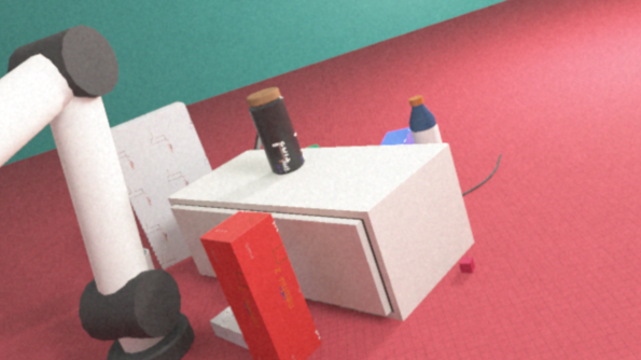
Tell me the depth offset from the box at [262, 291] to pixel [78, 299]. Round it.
0.5 meters
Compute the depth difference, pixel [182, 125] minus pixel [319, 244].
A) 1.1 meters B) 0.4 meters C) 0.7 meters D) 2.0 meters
B
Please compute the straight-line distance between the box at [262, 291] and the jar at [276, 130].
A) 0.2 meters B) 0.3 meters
B
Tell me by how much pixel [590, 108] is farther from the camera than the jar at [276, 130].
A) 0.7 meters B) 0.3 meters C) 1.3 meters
B
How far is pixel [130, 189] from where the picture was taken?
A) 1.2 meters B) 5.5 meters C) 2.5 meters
A
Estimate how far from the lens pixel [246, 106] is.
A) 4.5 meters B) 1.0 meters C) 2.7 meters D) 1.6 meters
C
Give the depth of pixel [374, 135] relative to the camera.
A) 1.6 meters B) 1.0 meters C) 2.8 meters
A
